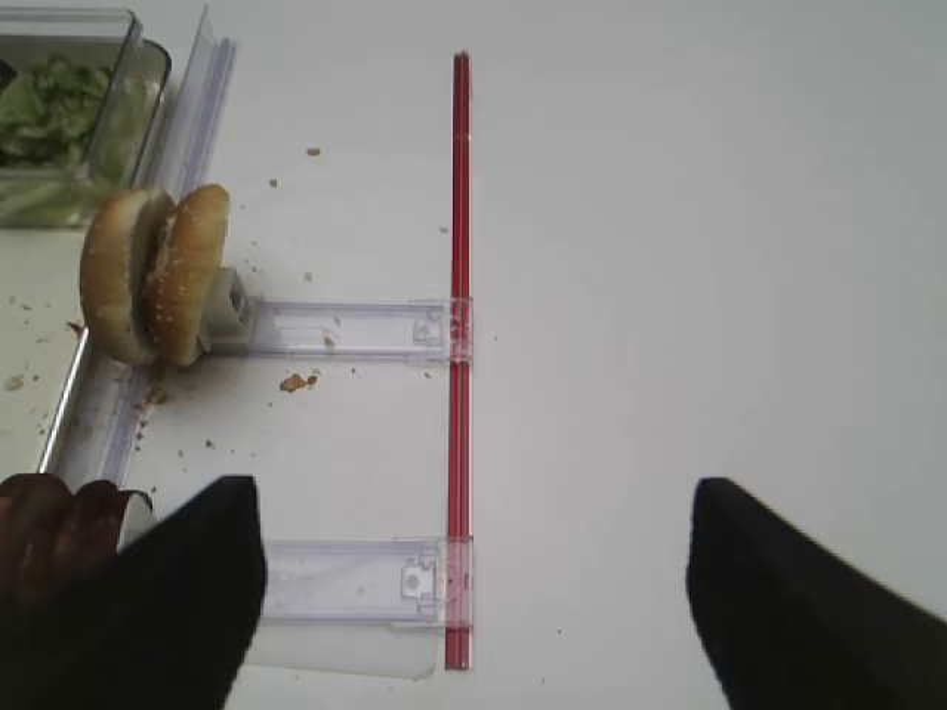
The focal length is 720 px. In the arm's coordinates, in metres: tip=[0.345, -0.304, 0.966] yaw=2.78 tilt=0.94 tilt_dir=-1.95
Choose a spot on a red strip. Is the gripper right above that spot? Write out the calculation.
Red strip: at (459, 469)
Going straight down, the gripper lands at: (462, 691)
Error right in the image ≈ -0.003 m
Error up in the image ≈ 0.097 m
Image right, in the arm's axes = (cos(yaw), sin(yaw)) = (cos(2.78), sin(2.78)) = (-0.935, 0.354)
Image up, in the arm's axes = (-sin(yaw), cos(yaw)) = (-0.354, -0.935)
Move = error right × image right + error up × image up = -0.003 × (-0.935, 0.354) + 0.097 × (-0.354, -0.935) = (-0.032, -0.092) m
New position = tip + move = (0.345, -0.304) + (-0.032, -0.092) = (0.313, -0.396) m
Length of the move = √((-0.032)² + (-0.092)²) = 0.097 m
Lined up (within 0.02 m)? 0.097 ≥ 0.02, so no
